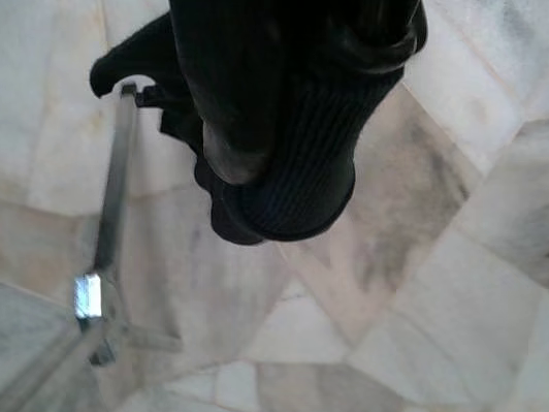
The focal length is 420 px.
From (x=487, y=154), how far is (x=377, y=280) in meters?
0.260

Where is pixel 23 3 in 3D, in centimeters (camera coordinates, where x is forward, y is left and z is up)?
(63.2, 38.9, 31.4)

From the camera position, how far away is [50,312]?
2.069ft

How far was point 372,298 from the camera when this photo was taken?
2.209ft

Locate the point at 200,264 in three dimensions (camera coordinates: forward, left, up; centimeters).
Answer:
(65.3, 11.5, -9.2)

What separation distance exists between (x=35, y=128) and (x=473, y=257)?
714 mm

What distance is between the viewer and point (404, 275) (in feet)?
2.200

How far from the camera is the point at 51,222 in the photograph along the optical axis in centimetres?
63.3

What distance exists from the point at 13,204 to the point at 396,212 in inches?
23.56

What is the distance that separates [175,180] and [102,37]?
242 millimetres

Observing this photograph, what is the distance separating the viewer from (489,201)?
2.154 ft

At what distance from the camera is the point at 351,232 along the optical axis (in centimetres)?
66.6

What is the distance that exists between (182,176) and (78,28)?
0.903ft

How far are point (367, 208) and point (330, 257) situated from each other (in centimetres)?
9.8

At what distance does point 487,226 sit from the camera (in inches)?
26.03

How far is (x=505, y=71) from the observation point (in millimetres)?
637

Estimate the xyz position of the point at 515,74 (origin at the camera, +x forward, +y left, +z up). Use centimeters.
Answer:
(63.7, -36.7, 20.0)

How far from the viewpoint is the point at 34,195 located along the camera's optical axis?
63.5 centimetres
